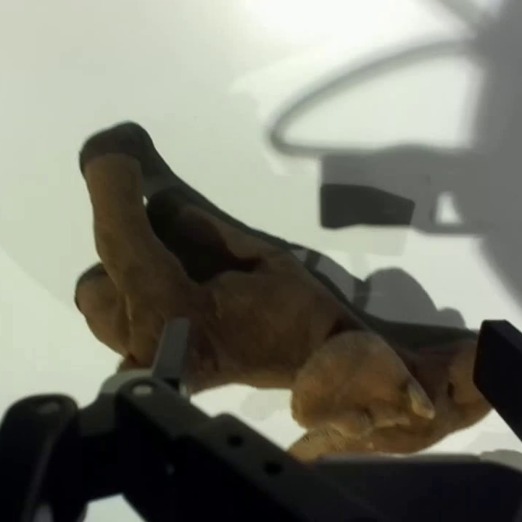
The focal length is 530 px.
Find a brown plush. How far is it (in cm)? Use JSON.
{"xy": [386, 396], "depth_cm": 21.6}
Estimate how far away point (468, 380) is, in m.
0.24
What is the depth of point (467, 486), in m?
0.09
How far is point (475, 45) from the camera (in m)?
0.20
